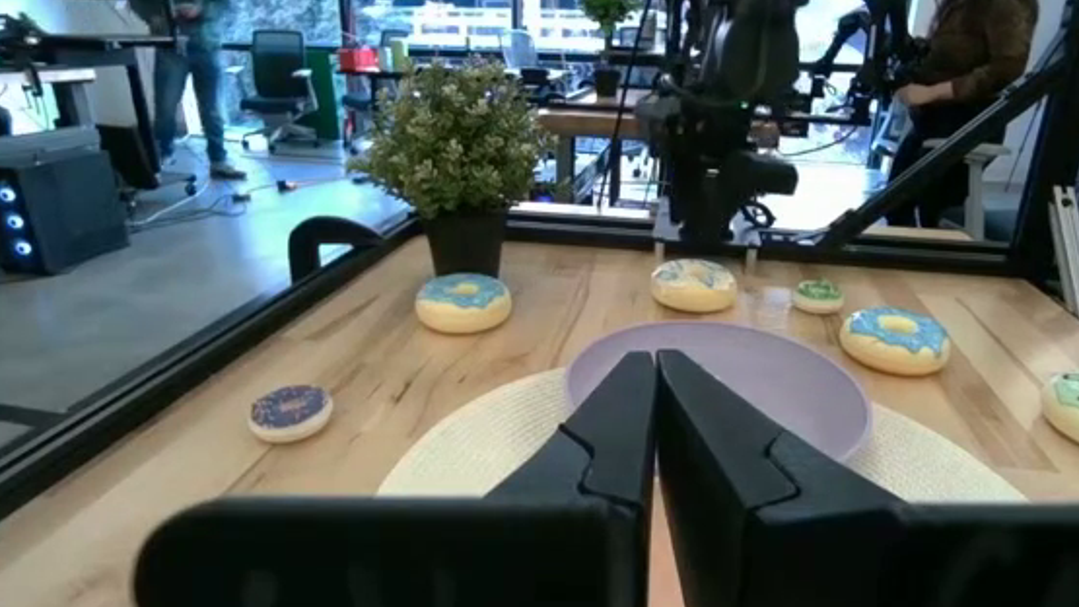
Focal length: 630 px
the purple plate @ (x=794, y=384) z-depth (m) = 0.456
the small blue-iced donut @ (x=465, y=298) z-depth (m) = 0.538
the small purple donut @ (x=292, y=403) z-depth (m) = 0.398
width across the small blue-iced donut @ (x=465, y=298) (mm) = 79
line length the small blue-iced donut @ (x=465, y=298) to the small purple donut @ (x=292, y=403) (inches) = 6.8
